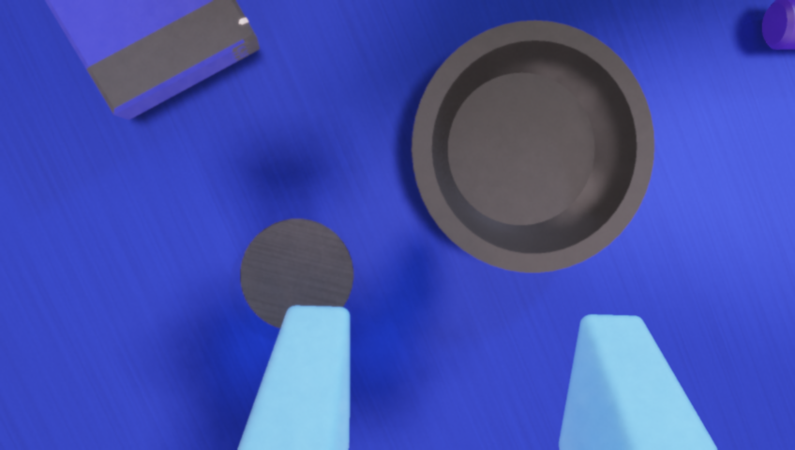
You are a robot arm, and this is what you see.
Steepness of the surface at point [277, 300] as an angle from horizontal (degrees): 0°
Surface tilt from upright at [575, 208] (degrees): 46°
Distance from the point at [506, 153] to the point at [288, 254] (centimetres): 5.1 cm
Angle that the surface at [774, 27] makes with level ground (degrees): 90°
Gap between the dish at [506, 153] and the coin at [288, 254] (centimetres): 2.0 cm
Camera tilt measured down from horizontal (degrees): 81°
